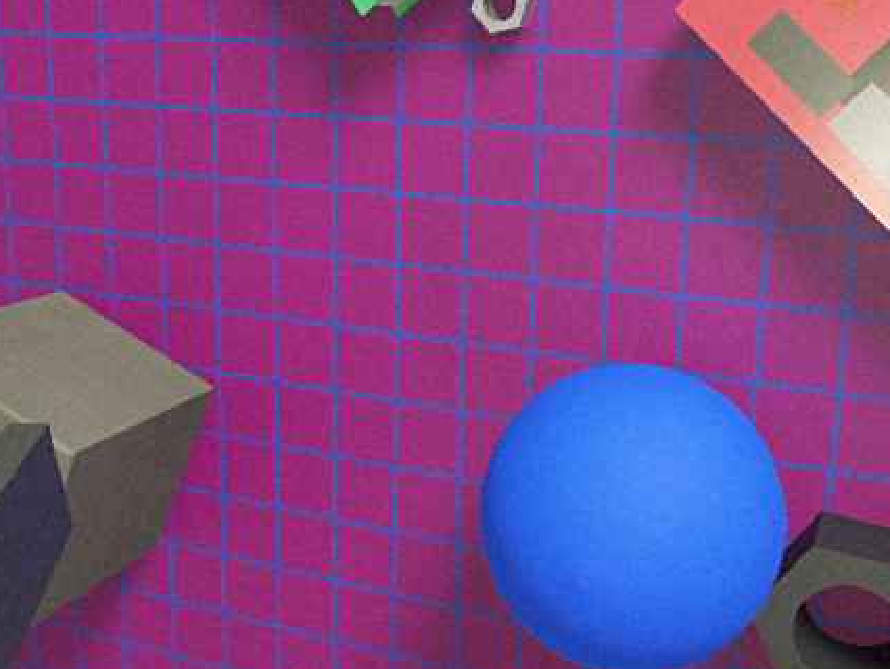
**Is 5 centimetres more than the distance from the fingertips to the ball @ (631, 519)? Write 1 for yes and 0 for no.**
0

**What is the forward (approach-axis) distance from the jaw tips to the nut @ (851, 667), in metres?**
0.090 metres from the fingertips.

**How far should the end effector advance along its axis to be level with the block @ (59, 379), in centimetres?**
15.1 centimetres along the approach axis.

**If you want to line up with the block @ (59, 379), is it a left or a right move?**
Left, judging by the image.

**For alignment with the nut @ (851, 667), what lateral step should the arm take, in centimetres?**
8.1 centimetres to the right to line up with the nut @ (851, 667).

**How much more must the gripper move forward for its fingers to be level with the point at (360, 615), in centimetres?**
13.9 centimetres more.

